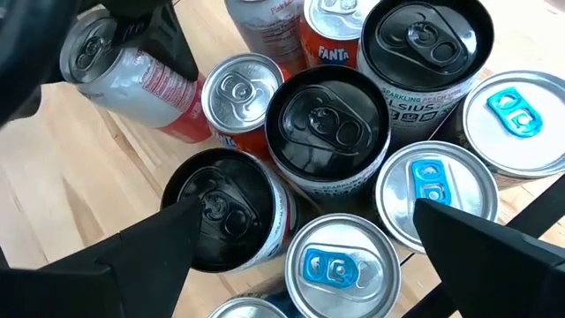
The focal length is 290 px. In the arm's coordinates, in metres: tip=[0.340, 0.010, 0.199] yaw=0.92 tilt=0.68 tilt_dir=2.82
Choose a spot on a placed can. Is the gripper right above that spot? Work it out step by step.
Placed can: pixel (342, 266)
Spot straight below the gripper: (326, 214)
Error right in the image ≈ 0.006 m
Error up in the image ≈ -0.023 m
Image right, in the arm's axes = (cos(yaw), sin(yaw)) = (cos(0.92), sin(0.92)) = (0.606, 0.796)
Image up, in the arm's axes = (-sin(yaw), cos(yaw)) = (-0.796, 0.606)
Move = error right · image right + error up · image up = 0.006 · (0.606, 0.796) + (-0.023) · (-0.796, 0.606) = (0.022, -0.009) m
Goal = tip + move = (0.340, 0.010) + (0.022, -0.009) = (0.362, 0.001) m
Distance to move = √(0.022² + (-0.009)²) = 0.024 m
Lined up (within 0.02 m)? 0.024 ≥ 0.02, so no
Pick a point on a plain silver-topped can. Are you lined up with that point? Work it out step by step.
Plain silver-topped can: pixel (505, 124)
Spot straight below the gripper: (326, 214)
Error right in the image ≈ 0.084 m
Error up in the image ≈ 0.040 m
Image right, in the arm's axes = (cos(yaw), sin(yaw)) = (cos(0.92), sin(0.92)) = (0.606, 0.796)
Image up, in the arm's axes = (-sin(yaw), cos(yaw)) = (-0.796, 0.606)
Move = error right · image right + error up · image up = 0.084 · (0.606, 0.796) + 0.040 · (-0.796, 0.606) = (0.019, 0.091) m
Goal = tip + move = (0.340, 0.010) + (0.019, 0.091) = (0.359, 0.101) m
Distance to move = √(0.019² + 0.091²) = 0.093 m
Lined up (within 0.02 m)? 0.093 ≥ 0.02, so no
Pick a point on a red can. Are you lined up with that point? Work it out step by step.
Red can: pixel (332, 18)
Spot straight below the gripper: (326, 214)
Error right in the image ≈ 0.007 m
Error up in the image ≈ 0.121 m
Image right, in the arm's axes = (cos(yaw), sin(yaw)) = (cos(0.92), sin(0.92)) = (0.606, 0.796)
Image up, in the arm's axes = (-sin(yaw), cos(yaw)) = (-0.796, 0.606)
Move = error right · image right + error up · image up = 0.007 · (0.606, 0.796) + 0.121 · (-0.796, 0.606) = (-0.092, 0.079) m
Goal = tip + move = (0.340, 0.010) + (-0.092, 0.079) = (0.248, 0.089) m
Distance to move = √((-0.092)² + 0.079²) = 0.121 m
Lined up (within 0.02 m)? 0.121 ≥ 0.02, so no
